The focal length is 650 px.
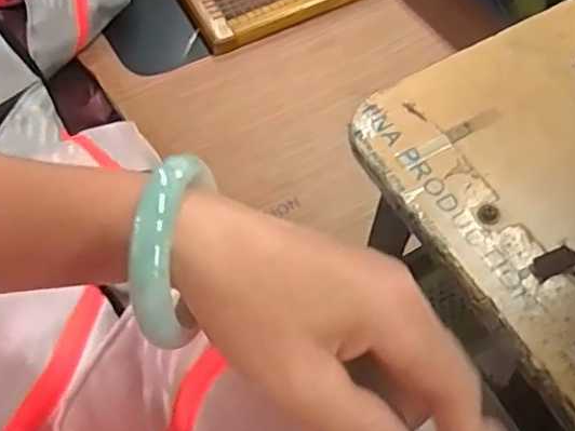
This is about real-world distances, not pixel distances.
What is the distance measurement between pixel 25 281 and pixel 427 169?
233 millimetres

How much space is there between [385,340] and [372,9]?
0.66 metres

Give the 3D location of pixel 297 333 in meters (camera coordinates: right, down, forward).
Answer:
(0.004, 0.039, 0.224)

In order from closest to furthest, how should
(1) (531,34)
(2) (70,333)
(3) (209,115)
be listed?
(2) (70,333), (1) (531,34), (3) (209,115)

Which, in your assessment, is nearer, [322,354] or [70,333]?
[322,354]

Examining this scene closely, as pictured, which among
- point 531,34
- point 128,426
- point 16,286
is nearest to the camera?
point 16,286

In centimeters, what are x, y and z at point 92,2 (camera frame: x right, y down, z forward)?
(-22.8, -25.1, 75.6)

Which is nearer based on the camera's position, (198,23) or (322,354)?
(322,354)

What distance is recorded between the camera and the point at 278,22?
78.6cm

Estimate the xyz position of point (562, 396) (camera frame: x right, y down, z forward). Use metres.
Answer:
(0.135, 0.088, 0.324)

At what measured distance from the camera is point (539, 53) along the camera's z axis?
43.4 cm

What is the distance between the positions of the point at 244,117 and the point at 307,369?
540mm

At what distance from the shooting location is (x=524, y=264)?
36.1 centimetres

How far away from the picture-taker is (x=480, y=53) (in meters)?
0.44

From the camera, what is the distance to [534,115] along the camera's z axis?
0.41 meters

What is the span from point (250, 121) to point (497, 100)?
1.201 feet

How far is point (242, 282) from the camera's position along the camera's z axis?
0.22 m

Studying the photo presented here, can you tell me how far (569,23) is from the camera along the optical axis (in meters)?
0.44

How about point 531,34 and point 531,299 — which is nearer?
point 531,299

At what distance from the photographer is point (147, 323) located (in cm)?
23.9

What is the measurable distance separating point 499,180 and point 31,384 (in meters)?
0.29

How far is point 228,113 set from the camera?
74.2 cm

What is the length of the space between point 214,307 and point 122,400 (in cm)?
15.2
